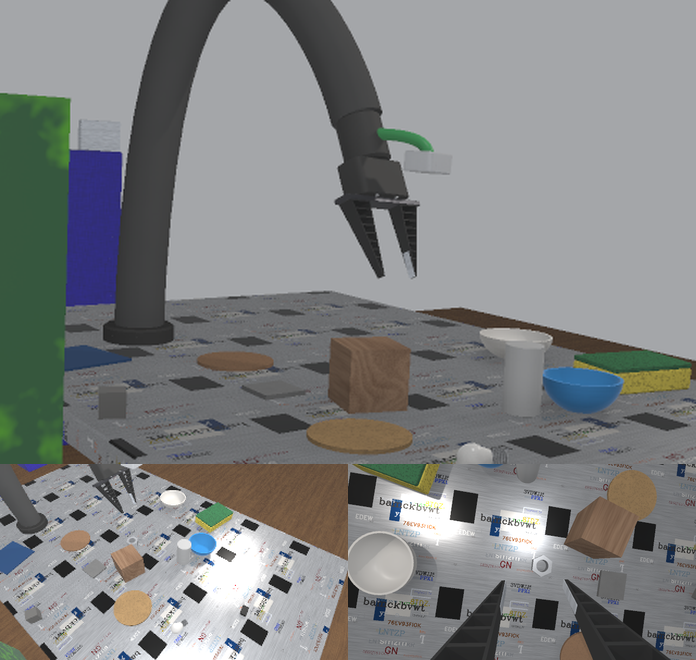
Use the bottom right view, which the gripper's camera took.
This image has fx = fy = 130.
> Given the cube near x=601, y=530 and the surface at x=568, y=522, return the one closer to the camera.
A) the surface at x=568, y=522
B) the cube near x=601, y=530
B
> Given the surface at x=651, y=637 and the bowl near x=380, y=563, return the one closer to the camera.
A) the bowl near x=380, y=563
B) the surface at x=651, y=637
A
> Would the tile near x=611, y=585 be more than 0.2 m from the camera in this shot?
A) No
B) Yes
B
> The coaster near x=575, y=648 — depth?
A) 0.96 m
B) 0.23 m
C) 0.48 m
B
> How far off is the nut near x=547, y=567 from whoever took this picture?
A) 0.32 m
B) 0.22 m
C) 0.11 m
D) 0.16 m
B
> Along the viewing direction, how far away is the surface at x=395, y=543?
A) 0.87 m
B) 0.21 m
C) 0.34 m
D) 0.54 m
B
